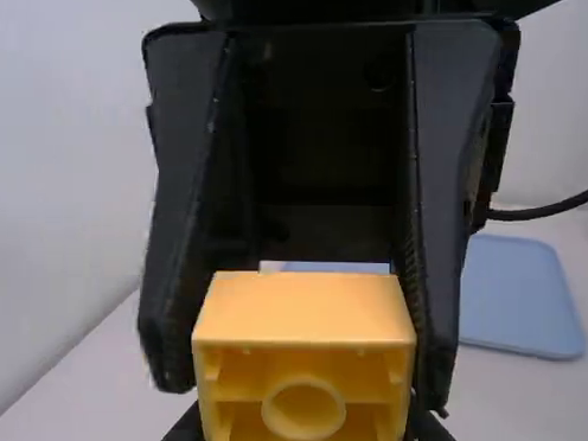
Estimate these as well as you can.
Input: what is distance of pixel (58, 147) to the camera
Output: 53.0 cm.
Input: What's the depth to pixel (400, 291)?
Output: 7.4 cm.
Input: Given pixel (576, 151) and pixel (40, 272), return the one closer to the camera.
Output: Pixel (40, 272).
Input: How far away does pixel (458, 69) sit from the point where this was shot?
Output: 9.5 cm.
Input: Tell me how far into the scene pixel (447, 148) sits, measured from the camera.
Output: 8.1 cm.
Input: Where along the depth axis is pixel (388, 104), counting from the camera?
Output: 11.7 cm.
